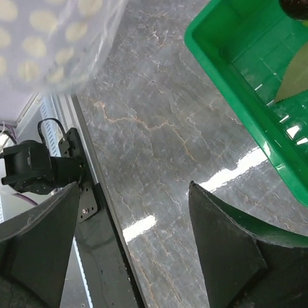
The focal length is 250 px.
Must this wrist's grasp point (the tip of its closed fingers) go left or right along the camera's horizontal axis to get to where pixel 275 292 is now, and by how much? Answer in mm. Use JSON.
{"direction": "right", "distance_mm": 42}

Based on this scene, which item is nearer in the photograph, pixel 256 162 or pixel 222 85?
pixel 222 85

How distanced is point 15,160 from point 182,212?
0.282 metres

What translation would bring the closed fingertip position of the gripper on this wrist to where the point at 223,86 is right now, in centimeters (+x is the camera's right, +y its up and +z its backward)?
(8.6, 9.4, -12.5)

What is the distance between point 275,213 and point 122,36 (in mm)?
400

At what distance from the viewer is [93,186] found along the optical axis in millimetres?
487

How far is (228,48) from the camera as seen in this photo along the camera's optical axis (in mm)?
337

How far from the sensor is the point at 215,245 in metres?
0.102

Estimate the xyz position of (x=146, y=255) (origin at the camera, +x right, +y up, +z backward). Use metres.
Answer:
(-0.012, -0.162, -0.398)

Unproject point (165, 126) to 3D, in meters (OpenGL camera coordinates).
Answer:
(0.018, 0.043, -0.396)

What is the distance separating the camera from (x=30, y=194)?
25.55 inches

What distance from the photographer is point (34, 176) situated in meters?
0.396

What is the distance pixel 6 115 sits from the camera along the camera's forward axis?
73.0 centimetres

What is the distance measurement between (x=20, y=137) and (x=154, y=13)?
54.0 centimetres

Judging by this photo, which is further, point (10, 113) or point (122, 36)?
point (10, 113)

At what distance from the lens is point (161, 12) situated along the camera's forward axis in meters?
0.420

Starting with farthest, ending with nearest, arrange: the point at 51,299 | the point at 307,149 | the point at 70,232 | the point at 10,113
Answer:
the point at 10,113
the point at 307,149
the point at 70,232
the point at 51,299

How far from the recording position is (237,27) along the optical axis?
0.326 metres

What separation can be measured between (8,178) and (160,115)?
265 mm

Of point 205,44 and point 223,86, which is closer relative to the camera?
point 223,86

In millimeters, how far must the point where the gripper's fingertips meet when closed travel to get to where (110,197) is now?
329

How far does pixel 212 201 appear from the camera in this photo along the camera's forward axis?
0.112 meters

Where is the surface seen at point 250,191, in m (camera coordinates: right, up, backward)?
(0.116, -0.045, -0.309)

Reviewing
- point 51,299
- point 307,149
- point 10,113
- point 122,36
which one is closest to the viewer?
point 51,299

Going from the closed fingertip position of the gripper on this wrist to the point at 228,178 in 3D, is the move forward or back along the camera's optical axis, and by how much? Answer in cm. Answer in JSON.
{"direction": "forward", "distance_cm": 17.9}

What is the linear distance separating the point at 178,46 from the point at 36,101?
472 mm

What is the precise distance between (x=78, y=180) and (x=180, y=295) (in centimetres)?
27.9
